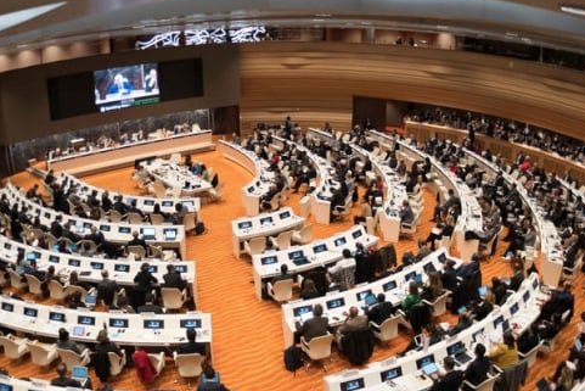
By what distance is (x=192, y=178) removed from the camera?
22000mm

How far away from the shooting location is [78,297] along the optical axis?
14068 mm

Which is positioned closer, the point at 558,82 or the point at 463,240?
the point at 463,240

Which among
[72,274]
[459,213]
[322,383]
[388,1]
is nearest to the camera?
[388,1]

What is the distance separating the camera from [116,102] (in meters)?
25.7

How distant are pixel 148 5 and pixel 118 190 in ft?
38.3

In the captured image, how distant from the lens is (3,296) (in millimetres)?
13328

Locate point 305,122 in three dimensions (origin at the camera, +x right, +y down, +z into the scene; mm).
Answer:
(524, -2995, 29795)

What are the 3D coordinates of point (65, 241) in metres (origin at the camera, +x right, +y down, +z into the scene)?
(-5.47, 1.11, 16.56)

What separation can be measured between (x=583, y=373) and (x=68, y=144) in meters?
20.0

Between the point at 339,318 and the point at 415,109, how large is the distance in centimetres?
1779

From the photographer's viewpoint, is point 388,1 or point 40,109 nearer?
point 388,1

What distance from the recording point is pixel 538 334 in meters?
12.0

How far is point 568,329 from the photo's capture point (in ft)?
45.4

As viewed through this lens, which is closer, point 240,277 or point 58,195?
point 240,277

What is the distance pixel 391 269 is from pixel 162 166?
36.2 feet

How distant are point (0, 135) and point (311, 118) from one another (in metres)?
12.4

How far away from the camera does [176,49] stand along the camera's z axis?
26.4m

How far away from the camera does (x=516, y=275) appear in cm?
1406

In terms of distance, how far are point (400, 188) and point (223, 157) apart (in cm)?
920

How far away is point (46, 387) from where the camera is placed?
33.3 feet

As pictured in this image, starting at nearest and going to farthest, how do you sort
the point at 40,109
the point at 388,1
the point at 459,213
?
the point at 388,1, the point at 459,213, the point at 40,109

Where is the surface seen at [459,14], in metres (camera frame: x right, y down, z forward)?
(1.97, -2.14, 8.76)
